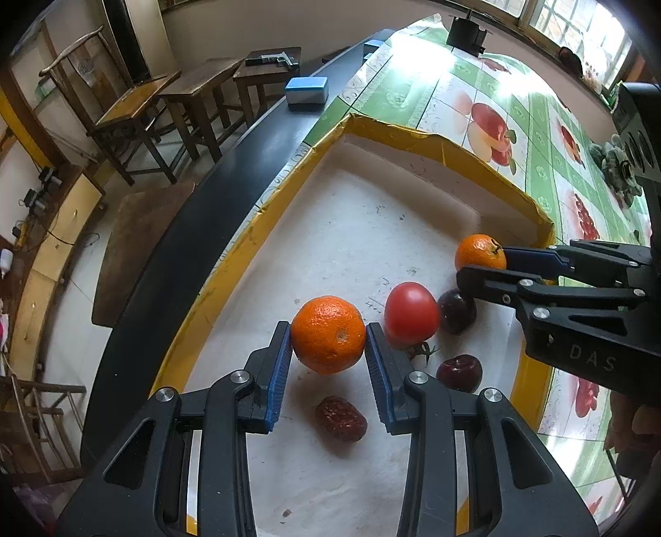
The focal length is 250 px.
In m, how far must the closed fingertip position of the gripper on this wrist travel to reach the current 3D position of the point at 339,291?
0.03

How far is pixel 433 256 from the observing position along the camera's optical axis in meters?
0.17

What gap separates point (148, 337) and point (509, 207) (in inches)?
11.14

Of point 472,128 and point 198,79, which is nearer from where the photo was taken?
point 472,128

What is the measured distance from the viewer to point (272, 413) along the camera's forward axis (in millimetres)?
70

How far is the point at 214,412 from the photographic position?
6.1cm

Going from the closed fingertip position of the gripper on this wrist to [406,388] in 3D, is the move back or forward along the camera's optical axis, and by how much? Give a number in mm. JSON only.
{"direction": "back", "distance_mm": 54}

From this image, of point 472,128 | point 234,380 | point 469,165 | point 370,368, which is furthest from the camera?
point 472,128

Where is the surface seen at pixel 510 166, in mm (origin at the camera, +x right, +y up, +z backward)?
(198, 112, -208)

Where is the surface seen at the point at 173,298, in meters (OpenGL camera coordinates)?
(-0.106, -0.019, -0.151)

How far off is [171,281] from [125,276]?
464 millimetres

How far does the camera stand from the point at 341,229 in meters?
0.17

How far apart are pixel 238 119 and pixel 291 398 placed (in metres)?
1.44

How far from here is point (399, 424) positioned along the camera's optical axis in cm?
6.6

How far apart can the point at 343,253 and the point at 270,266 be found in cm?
4.6

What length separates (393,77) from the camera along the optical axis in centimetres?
20.4

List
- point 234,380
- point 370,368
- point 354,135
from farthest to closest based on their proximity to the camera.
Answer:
1. point 354,135
2. point 370,368
3. point 234,380

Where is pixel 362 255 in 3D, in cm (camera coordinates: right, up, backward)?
(2.2, 0.9, -16.1)

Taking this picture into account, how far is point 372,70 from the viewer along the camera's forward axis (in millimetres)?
202

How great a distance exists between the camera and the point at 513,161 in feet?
0.69

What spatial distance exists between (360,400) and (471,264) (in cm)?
10.1

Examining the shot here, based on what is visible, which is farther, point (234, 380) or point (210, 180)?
point (210, 180)

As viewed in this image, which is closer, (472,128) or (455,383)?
(455,383)

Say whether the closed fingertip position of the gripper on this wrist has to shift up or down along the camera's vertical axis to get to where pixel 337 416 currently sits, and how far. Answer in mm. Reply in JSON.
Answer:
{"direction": "down", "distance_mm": 41}

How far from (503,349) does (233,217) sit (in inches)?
8.68

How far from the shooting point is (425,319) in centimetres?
12.5

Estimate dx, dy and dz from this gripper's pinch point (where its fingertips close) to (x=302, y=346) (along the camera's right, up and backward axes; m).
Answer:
(-0.011, 0.002, 0.024)
